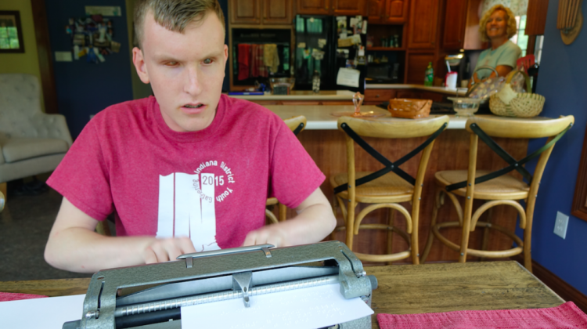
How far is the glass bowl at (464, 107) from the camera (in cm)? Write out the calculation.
Edges: (447, 98), (481, 99)
Physical size ≈ 19.3 cm
Size in pixels = √((481 - 447)² + (99 - 98)²) = 34 px
Focal length ≈ 370 px
Distance = focal length × physical size / size in pixels = 370 × 19.3 / 34 = 210.0 cm
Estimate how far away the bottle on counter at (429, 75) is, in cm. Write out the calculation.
Edges: (430, 61), (428, 86)
Physical size ≈ 34.6 cm
Size in pixels = √((430 - 428)² + (86 - 61)²) = 25 px
Distance = focal length × physical size / size in pixels = 370 × 34.6 / 25 = 512.1 cm
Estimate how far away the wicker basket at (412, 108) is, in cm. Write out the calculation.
Edges: (387, 107), (430, 109)
Physical size ≈ 22.1 cm
Size in pixels = √((430 - 387)² + (109 - 107)²) = 43 px
Distance = focal length × physical size / size in pixels = 370 × 22.1 / 43 = 190.2 cm
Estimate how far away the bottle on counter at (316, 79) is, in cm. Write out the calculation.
Edges: (317, 70), (314, 92)
Physical size ≈ 24.7 cm
Size in pixels = √((317 - 314)² + (92 - 70)²) = 22 px
Distance = focal length × physical size / size in pixels = 370 × 24.7 / 22 = 415.4 cm
